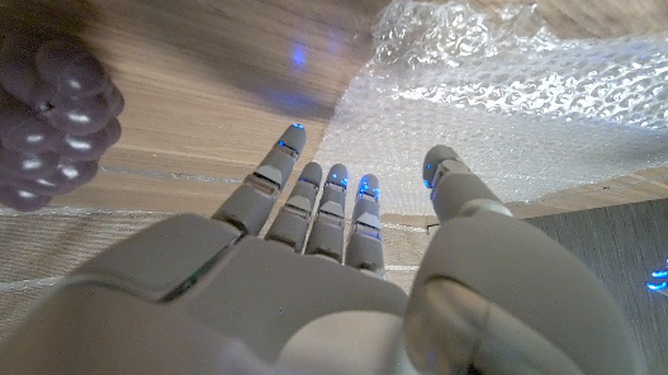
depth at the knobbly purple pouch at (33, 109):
11.6 cm
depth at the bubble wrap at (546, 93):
18.1 cm
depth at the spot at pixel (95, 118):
12.7 cm
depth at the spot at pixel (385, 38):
13.8 cm
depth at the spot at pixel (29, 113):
11.7 cm
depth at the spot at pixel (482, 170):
34.1 cm
